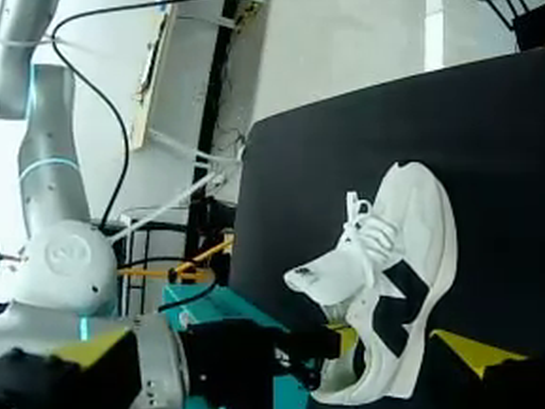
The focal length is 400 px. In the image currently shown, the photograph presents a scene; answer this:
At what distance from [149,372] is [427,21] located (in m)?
1.599

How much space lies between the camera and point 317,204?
65.8 cm

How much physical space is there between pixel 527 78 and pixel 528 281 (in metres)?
0.207

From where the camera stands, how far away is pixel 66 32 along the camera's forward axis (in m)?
2.809

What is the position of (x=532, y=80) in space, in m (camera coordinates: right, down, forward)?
(0.267, -0.127, 0.330)

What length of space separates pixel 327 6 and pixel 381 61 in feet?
2.300

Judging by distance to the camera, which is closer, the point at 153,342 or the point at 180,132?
the point at 153,342

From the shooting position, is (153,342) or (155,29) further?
(155,29)

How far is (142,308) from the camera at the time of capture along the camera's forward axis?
10.602ft

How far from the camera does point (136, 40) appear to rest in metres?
3.126

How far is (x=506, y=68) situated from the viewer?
0.360m

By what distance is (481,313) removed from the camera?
36.3 centimetres

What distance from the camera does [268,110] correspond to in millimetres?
2642

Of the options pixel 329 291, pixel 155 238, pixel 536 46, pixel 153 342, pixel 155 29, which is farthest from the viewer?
pixel 155 238

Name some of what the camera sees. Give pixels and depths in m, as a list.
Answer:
- shoe (391, 293): 0.393 m

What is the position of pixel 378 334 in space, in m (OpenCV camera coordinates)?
(0.110, 0.137, 0.391)

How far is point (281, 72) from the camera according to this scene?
253.6 cm

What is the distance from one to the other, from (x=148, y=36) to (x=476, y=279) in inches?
136.31
